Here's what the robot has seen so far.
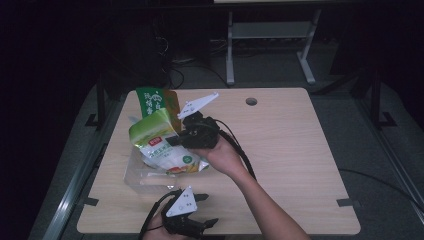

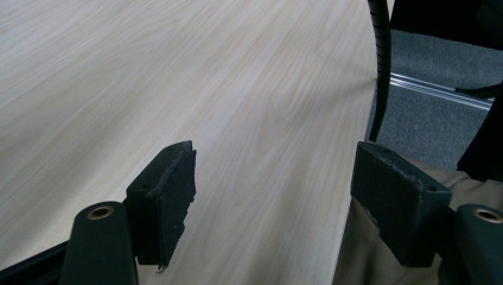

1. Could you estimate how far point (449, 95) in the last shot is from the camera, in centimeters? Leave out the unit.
113.8
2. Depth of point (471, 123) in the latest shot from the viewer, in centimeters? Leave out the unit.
104.4
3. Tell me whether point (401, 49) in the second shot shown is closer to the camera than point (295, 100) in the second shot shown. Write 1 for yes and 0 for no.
0
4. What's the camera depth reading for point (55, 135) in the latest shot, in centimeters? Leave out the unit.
20.2
